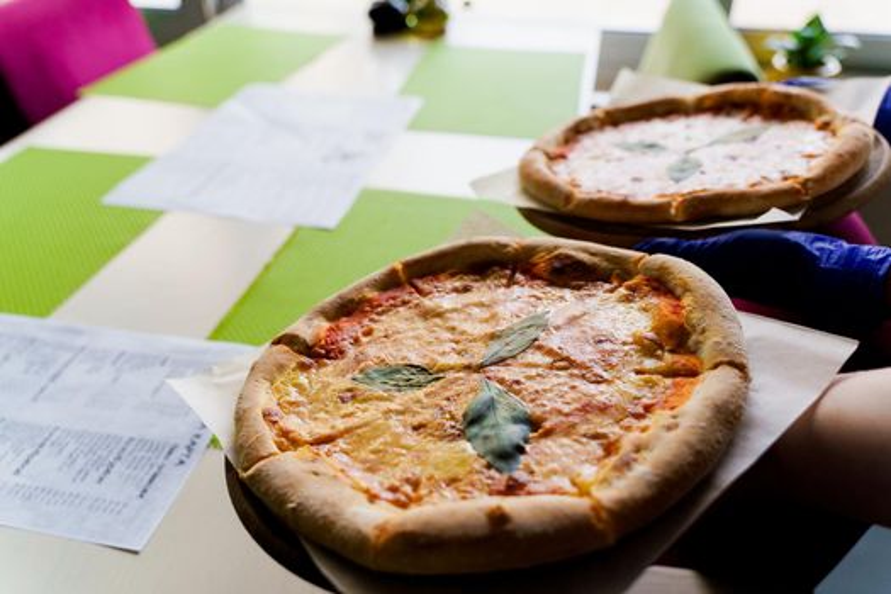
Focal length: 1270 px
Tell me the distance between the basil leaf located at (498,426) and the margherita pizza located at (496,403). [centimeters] 1.8
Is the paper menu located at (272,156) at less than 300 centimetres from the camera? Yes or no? yes
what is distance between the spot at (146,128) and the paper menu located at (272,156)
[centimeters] 17.2
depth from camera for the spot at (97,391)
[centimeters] 84.2
